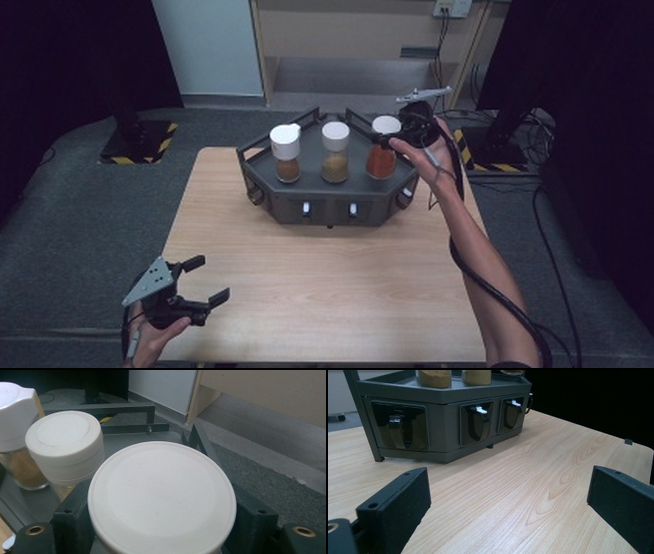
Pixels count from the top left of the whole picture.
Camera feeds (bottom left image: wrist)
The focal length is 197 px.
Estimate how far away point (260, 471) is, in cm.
136.0
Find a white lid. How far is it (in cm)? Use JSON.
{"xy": [162, 503], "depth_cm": 6.9}
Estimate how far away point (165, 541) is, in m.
0.060
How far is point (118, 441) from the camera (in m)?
0.333
